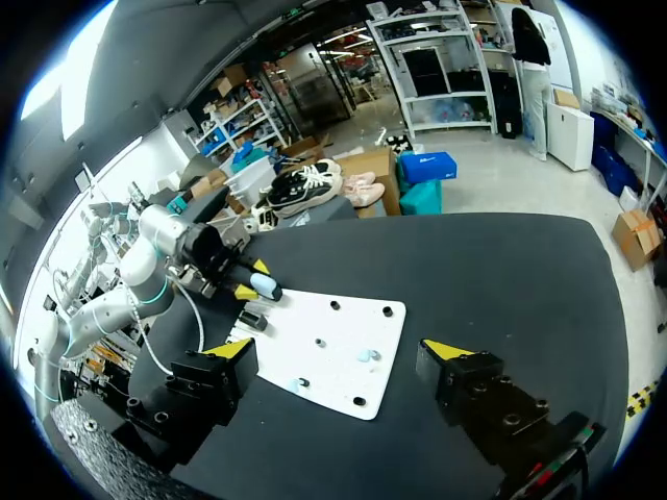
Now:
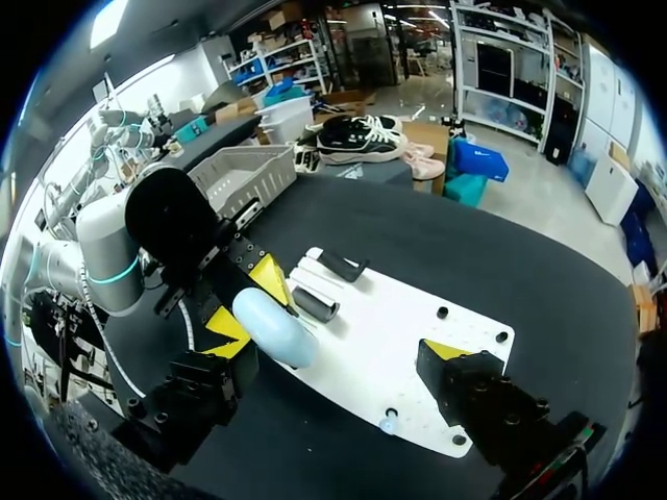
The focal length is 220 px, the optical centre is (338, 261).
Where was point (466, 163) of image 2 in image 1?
[414, 173]
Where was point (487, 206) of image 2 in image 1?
[452, 205]
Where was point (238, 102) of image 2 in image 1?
[208, 175]
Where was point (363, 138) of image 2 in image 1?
[301, 188]
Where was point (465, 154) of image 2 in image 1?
[411, 166]
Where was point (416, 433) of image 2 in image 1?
[325, 398]
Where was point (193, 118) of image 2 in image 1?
[172, 197]
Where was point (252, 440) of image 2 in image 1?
[229, 423]
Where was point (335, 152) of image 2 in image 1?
[283, 207]
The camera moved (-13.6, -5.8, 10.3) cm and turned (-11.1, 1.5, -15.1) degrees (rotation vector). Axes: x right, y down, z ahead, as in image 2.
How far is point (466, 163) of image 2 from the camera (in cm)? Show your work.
In image 1: (414, 173)
Lens distortion: too large to triangulate
Estimated depth ≈ 97.4 cm
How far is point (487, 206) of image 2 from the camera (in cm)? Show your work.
In image 1: (452, 205)
Lens distortion: too large to triangulate
Estimated depth ≈ 126.3 cm
